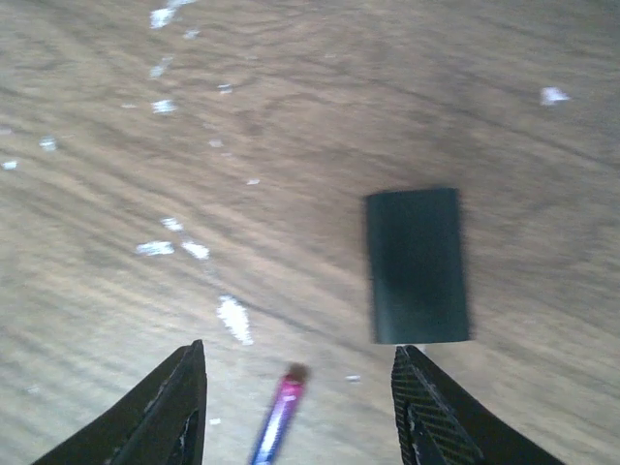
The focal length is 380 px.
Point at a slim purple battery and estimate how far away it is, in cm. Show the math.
Position in the image: (277, 417)
Opposite edges: (268, 411), (292, 420)
Size in the image = √((292 - 268)² + (420 - 411)²) = 26 px
True size ≈ 1.1 cm
Distance = focal length · true size / size in the image = 380 · 1.1 / 26 = 16.1 cm
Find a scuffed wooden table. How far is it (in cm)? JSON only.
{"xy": [86, 116], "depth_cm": 18.4}
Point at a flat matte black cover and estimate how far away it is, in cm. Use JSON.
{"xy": [417, 264], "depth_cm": 15.3}
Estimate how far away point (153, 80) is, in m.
0.179
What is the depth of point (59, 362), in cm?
18.4
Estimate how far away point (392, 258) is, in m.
0.155
